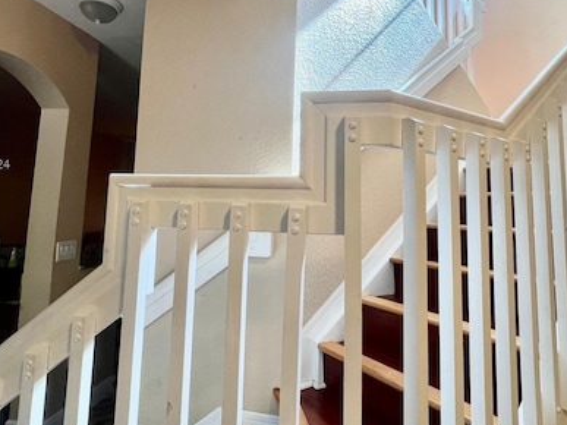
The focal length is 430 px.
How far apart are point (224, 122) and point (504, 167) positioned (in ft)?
3.78

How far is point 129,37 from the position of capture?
8.19 feet

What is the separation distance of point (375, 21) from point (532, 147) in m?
1.39

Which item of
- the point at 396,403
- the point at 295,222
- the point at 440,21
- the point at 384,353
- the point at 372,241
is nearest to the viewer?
the point at 295,222

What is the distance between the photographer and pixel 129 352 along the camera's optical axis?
2.96 feet

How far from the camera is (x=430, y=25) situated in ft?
7.89

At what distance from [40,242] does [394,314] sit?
6.50 feet

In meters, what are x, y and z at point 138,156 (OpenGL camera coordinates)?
(-0.63, 0.25, -1.87)

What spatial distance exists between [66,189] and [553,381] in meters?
2.46

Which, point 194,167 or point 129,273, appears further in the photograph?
point 194,167

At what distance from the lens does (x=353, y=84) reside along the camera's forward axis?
204 centimetres

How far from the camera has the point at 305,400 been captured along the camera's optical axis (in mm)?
1685

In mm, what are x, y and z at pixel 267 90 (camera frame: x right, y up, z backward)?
(-66, 507, -1714)

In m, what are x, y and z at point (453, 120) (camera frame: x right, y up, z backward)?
(0.35, 0.19, -0.87)

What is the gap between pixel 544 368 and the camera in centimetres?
106

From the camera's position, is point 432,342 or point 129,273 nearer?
point 129,273

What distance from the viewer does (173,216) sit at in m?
0.88

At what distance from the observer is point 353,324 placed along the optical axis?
2.61 feet

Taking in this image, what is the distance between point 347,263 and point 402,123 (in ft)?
0.92

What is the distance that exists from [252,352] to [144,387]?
44cm

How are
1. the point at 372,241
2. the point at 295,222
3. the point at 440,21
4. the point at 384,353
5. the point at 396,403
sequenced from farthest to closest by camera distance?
the point at 440,21 > the point at 372,241 > the point at 384,353 > the point at 396,403 > the point at 295,222

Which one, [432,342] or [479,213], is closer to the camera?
[479,213]

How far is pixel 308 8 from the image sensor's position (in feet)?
5.69
